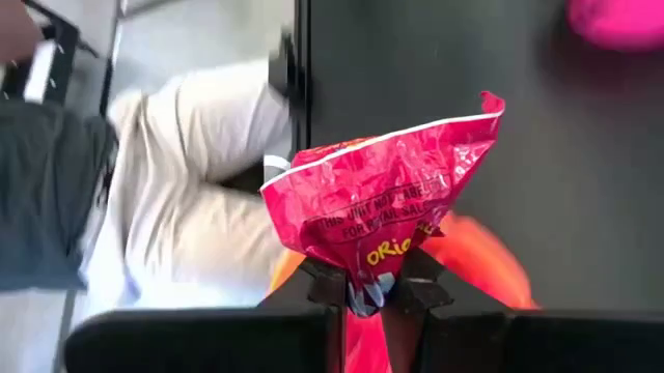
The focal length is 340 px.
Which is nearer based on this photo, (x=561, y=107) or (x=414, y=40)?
(x=561, y=107)

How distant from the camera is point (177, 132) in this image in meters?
0.658

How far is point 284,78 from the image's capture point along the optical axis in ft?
1.228

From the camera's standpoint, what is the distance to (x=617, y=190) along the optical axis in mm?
279

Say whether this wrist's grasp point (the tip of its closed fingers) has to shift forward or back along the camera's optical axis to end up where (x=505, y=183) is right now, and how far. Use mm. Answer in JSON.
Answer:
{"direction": "forward", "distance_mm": 203}

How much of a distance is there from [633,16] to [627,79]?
0.052 meters

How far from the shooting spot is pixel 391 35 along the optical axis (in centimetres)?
39.5

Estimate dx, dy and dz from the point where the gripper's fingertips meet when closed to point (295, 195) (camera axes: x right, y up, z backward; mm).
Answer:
(-19, 16, 33)

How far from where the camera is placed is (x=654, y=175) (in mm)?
272

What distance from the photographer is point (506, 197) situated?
309 millimetres

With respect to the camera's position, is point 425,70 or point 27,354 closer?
point 425,70

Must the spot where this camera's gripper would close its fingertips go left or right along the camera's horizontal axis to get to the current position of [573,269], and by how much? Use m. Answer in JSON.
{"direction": "right", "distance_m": 0.191}

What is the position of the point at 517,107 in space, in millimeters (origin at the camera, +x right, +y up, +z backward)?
(180, 74, -324)

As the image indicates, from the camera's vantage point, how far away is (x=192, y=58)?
6.017ft

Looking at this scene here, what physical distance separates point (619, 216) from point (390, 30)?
0.963ft

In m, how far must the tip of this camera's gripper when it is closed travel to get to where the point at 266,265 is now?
0.505

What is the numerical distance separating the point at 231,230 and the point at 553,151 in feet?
1.609

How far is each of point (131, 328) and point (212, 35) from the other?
6.743 feet

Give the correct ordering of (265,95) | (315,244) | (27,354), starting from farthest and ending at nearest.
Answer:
(27,354) > (265,95) > (315,244)

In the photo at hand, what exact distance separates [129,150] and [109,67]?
1940 millimetres

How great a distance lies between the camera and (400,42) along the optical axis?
388mm

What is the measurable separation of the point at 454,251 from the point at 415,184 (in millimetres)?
139

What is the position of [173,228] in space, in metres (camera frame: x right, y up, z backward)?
(-0.278, -0.079, -0.595)

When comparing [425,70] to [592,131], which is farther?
[425,70]

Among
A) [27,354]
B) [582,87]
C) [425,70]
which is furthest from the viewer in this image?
[27,354]

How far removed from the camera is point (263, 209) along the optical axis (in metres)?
0.633

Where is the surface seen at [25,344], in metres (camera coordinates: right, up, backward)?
(-1.471, -0.776, -1.616)
